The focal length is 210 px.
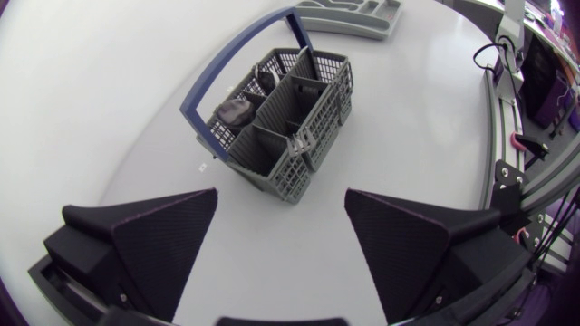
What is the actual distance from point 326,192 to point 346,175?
0.137 ft

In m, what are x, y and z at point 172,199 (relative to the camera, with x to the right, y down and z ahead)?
(-0.042, 0.020, 0.069)

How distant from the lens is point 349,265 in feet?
0.785

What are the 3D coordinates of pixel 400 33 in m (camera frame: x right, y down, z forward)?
(0.337, -0.327, 0.446)

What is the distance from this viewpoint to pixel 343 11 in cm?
50.1

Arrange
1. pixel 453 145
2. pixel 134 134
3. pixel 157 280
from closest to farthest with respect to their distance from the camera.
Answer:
pixel 157 280 → pixel 453 145 → pixel 134 134

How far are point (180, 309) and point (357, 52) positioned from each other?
2.273 feet

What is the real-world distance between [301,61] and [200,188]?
30.9 centimetres

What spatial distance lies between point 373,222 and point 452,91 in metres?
0.422

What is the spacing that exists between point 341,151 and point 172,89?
2.062ft

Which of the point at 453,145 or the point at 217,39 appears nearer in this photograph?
the point at 453,145

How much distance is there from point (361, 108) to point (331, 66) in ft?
0.342

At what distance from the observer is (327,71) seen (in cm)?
32.5

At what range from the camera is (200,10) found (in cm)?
59.7

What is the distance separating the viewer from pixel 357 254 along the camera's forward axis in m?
0.243

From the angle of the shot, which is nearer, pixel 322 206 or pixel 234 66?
pixel 322 206

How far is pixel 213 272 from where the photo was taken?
0.292 m

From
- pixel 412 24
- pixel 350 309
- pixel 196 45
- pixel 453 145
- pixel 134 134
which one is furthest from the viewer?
pixel 196 45

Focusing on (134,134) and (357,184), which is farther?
(134,134)

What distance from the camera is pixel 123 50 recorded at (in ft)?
1.469

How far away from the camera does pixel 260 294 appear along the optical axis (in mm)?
252

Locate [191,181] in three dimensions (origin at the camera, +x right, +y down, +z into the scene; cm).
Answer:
(-19.4, 7.3, 41.0)

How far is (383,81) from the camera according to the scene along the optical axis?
1.240ft
